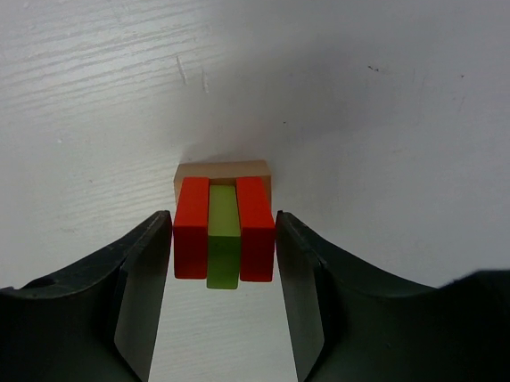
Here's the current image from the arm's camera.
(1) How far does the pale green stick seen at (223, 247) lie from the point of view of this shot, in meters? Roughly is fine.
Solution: ~0.13 meters
